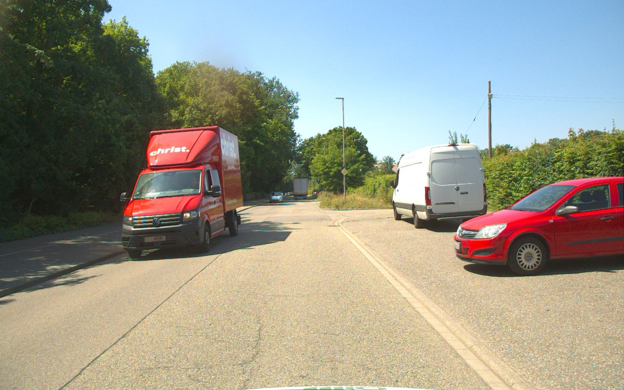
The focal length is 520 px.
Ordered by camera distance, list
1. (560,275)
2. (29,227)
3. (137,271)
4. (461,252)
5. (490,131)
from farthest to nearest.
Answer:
(490,131) > (29,227) > (137,271) > (461,252) > (560,275)

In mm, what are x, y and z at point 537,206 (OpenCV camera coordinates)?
(3786, 237, 9019)

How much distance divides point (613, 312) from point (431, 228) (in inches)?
439

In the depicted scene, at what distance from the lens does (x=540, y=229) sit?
28.0 ft

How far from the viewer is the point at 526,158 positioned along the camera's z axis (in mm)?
19511

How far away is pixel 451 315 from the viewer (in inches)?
250

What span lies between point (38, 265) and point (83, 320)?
19.1 ft

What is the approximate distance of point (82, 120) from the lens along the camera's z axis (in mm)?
22522

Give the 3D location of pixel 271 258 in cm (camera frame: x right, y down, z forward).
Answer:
(-100, 140, 1159)

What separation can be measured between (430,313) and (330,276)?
2.88m

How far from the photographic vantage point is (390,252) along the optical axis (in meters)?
12.3

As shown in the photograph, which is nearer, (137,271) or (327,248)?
(137,271)

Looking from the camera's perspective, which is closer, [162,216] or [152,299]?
[152,299]

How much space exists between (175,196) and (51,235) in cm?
811

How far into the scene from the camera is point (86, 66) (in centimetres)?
2529

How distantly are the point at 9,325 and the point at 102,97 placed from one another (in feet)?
74.8

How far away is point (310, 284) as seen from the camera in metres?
8.42

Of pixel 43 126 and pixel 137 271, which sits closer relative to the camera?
pixel 137 271

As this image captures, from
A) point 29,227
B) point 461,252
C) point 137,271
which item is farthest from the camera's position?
point 29,227

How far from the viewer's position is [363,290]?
7.99 meters

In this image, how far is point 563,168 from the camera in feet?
54.8

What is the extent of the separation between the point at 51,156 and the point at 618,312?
21.9m

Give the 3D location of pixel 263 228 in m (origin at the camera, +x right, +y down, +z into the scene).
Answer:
(-2.07, 1.34, 20.20)
